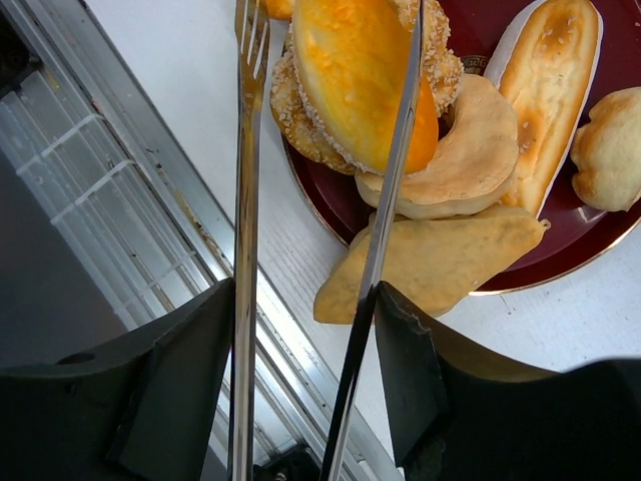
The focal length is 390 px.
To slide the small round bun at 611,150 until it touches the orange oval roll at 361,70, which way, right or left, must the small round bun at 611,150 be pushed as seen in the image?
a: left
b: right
a
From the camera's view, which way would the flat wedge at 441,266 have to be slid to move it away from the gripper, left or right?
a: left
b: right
b
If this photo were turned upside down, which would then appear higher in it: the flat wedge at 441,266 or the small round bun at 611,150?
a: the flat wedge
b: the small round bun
a
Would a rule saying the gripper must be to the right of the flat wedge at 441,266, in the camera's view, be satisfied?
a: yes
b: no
b
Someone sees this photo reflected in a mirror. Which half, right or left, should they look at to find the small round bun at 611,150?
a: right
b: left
b
